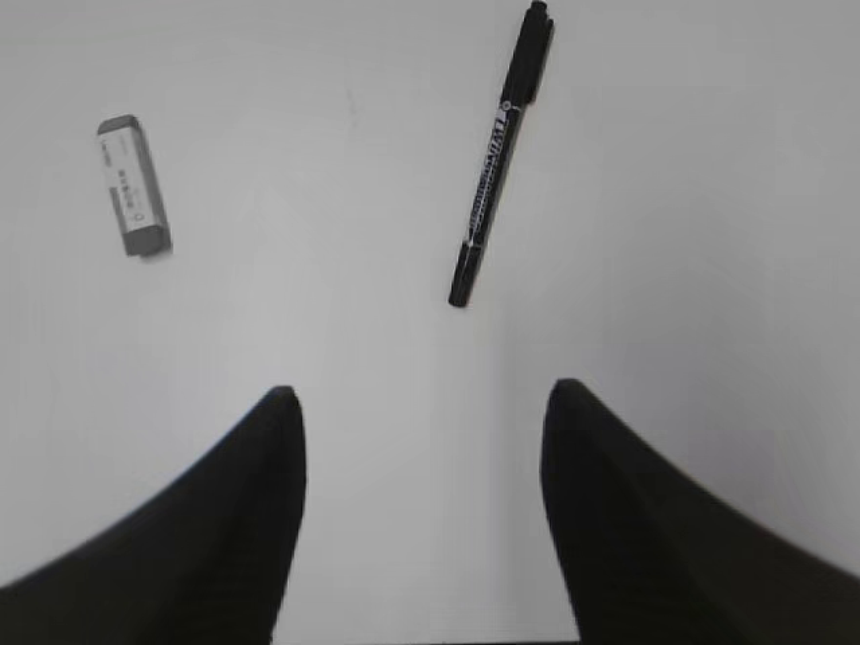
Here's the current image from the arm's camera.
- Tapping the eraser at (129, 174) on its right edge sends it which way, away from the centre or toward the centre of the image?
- Away from the centre
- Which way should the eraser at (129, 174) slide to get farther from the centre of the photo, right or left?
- Left
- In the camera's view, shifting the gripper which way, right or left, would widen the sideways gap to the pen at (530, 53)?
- Left
